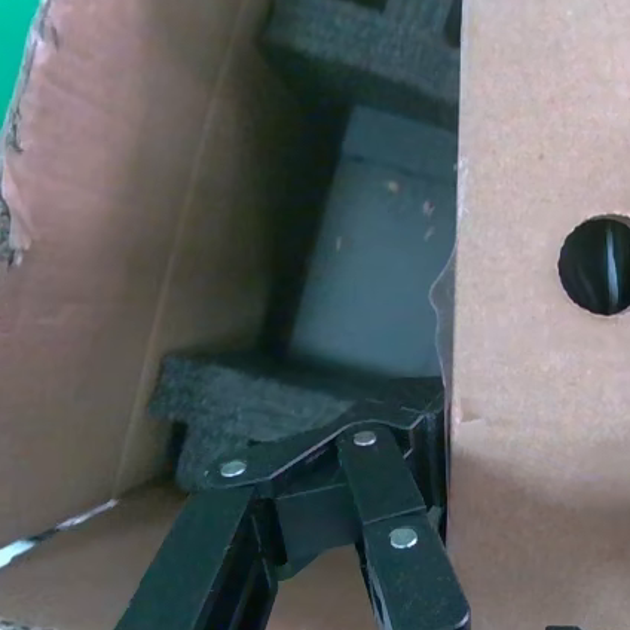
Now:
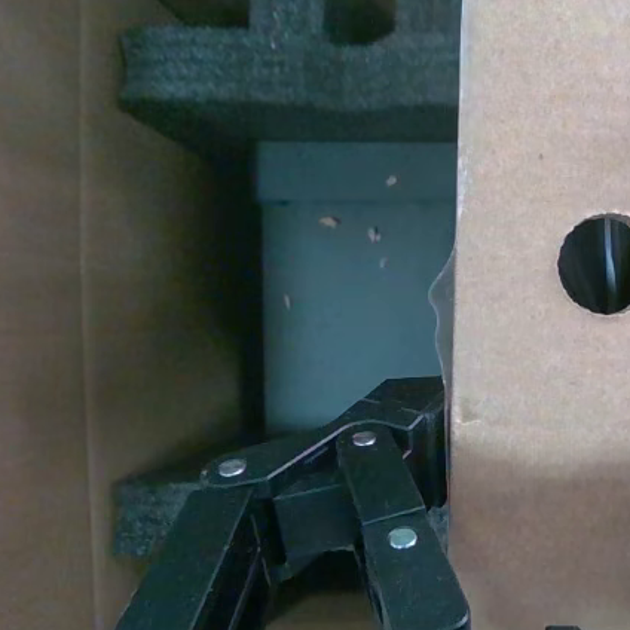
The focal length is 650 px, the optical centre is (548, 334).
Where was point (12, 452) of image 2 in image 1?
[111, 298]
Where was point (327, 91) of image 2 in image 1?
[433, 80]
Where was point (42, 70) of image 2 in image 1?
[216, 2]
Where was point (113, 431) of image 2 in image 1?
[178, 309]
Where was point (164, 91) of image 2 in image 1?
[299, 42]
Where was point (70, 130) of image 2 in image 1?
[220, 54]
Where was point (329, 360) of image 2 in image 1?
[360, 303]
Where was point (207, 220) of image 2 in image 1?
[290, 156]
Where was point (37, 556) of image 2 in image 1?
[102, 390]
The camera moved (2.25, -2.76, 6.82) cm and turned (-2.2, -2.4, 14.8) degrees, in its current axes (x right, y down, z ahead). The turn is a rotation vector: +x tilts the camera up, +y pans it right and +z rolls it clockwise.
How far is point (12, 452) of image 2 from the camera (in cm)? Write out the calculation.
In image 1: (111, 298)
Lens distortion: too large to triangulate
Estimated depth ≈ 29.4 cm
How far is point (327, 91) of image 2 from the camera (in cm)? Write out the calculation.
In image 1: (433, 80)
Lens distortion: small
With the camera's turn undone = (433, 80) rotated by (2.2, 2.4, -14.8) degrees = (395, 88)
Shift in x = 395 - 327 = 68 px
Pixels from centre = 395 - 548 = -153 px
Depth = (focal length · move right - pixels from centre · move ahead) / shift = (650 · 2.25 - (-153) · 6.82) / 68 = (1462.5 - (-1043.46)) / 68 = 2505.96 / 68 = 36.9 cm
